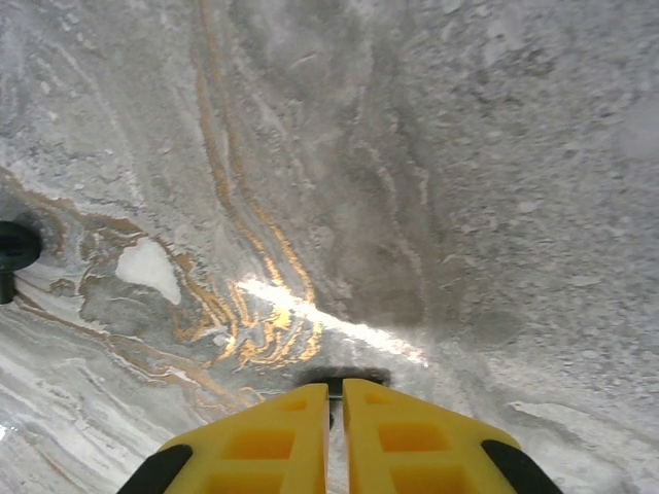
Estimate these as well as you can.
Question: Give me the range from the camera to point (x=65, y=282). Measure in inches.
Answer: Around 5.0 in.

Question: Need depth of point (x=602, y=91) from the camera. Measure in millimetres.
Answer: Depth: 79 mm.

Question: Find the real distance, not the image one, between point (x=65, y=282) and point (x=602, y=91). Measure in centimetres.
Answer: Best guess: 15.2 cm.

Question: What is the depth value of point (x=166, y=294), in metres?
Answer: Estimated at 0.120 m.

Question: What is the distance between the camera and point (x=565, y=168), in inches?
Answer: Roughly 3.4 in from the viewpoint.

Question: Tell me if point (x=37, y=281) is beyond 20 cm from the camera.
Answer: Nope

